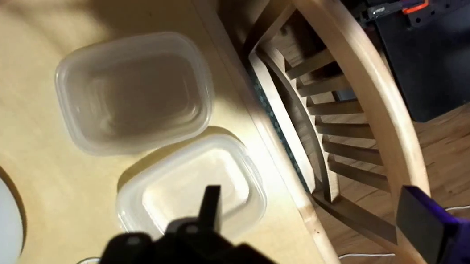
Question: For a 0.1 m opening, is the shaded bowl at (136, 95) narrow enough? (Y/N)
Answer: N

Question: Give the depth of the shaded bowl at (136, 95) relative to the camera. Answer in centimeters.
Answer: ~51.7 cm

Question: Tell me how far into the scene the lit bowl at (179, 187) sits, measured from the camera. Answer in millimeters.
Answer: ~551 mm

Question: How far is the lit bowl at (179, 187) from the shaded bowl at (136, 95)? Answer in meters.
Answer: ~0.163 m

